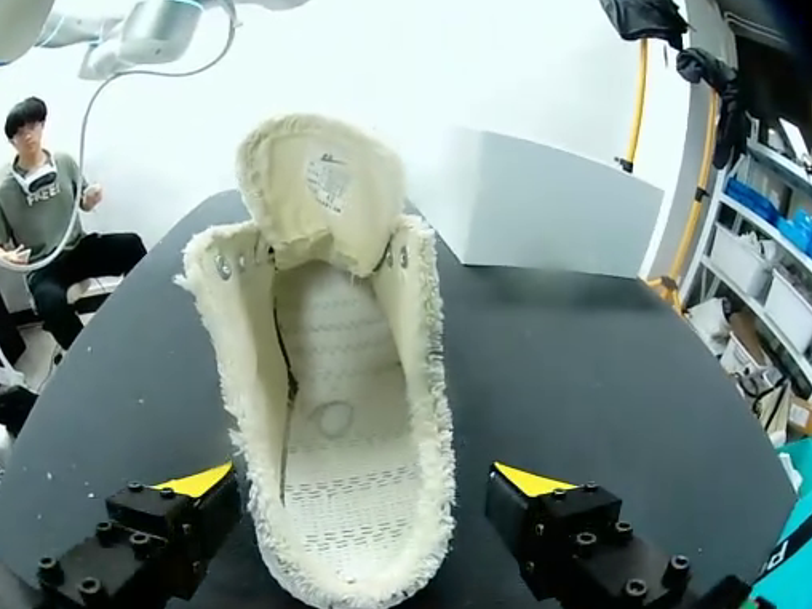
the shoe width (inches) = 3.1
